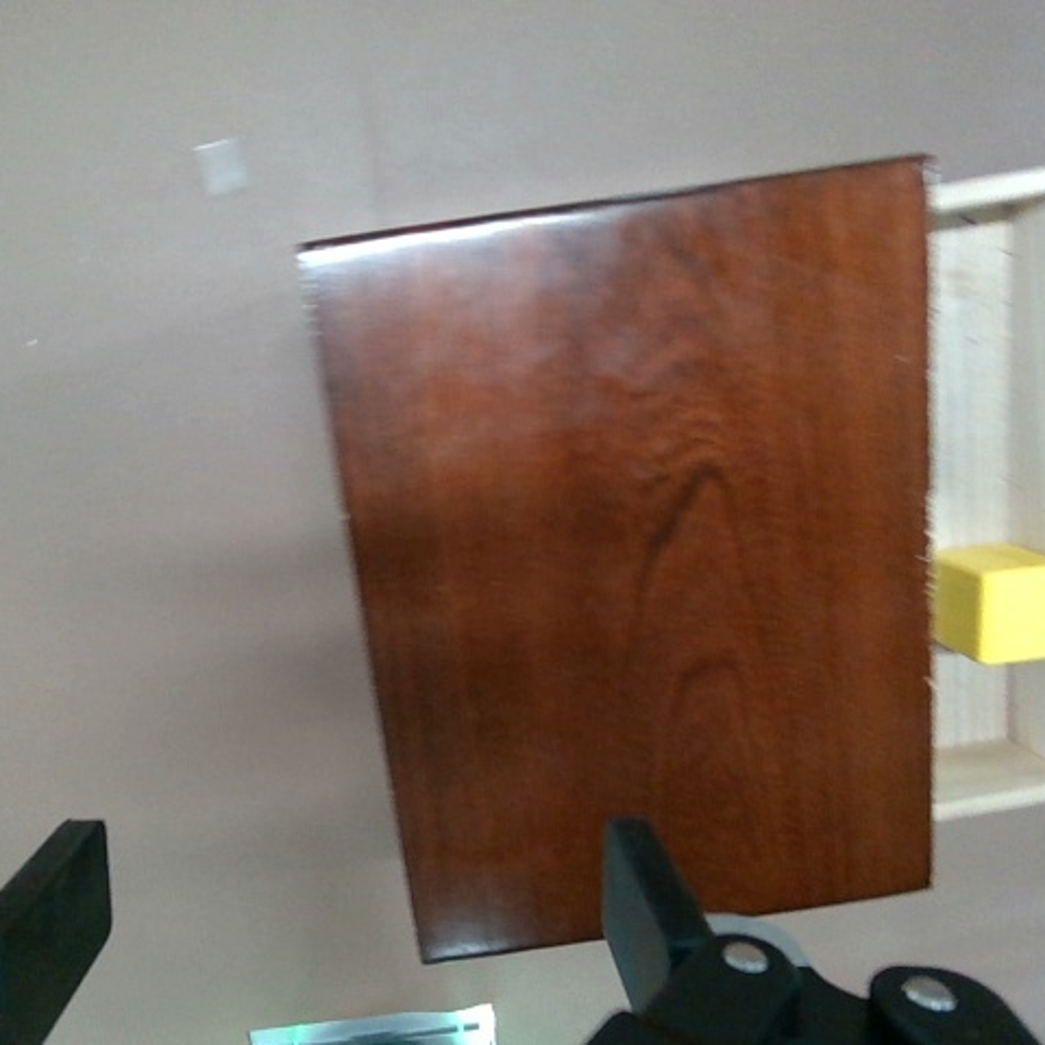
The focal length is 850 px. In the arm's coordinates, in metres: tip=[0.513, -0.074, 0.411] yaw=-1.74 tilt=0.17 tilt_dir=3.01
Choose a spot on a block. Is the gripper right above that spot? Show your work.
Block: at (1004, 597)
Going straight down, the gripper lands at: (381, 554)
Offset right in the image ≈ 0.314 m
Offset up in the image ≈ -0.046 m
Image right, in the arm's axes = (cos(yaw), sin(yaw)) = (cos(-1.74), sin(-1.74)) = (-0.168, -0.986)
Image up, in the arm's axes = (-sin(yaw), cos(yaw)) = (0.986, -0.168)
Move = offset right × image right + offset up × image up = 0.314 × (-0.168, -0.986) + (-0.046) × (0.986, -0.168) = (-0.098, -0.302) m
New position = tip + move = (0.513, -0.074) + (-0.098, -0.302) = (0.415, -0.376) m
Length of the move = √((-0.098)² + (-0.302)²) = 0.318 m
Lined up (within 0.02 m)? 0.318 ≥ 0.02, so no
